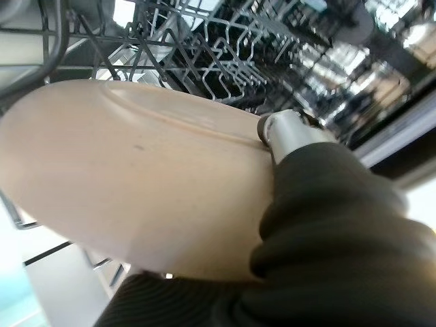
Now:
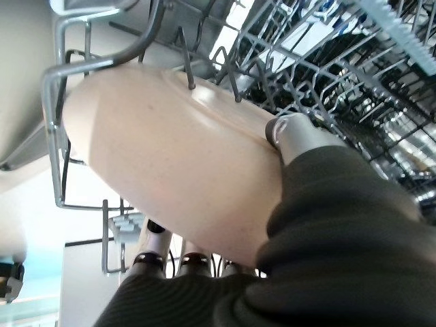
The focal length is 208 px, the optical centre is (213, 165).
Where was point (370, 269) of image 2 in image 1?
on the gripper
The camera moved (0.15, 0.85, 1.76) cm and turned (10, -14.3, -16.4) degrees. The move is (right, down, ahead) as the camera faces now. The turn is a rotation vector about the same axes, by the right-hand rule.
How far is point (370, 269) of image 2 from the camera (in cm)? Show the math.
In image 1: it moves with the camera, so can't triangulate
Depth by eye ≈ 3.8 cm
